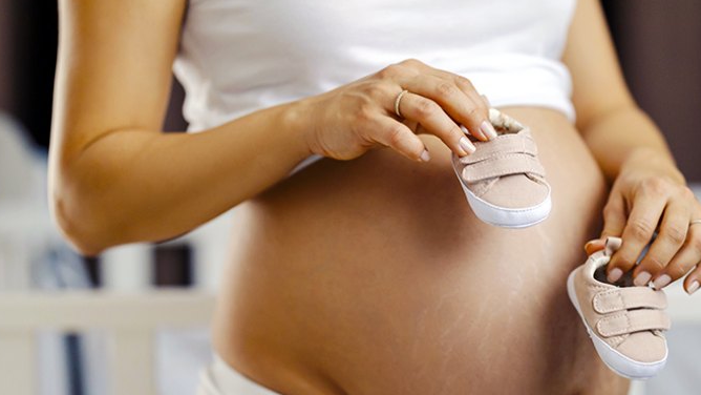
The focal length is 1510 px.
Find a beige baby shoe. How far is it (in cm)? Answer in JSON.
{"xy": [620, 316], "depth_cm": 109.0}
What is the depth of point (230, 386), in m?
1.226
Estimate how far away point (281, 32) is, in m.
1.152
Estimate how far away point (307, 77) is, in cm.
117.3
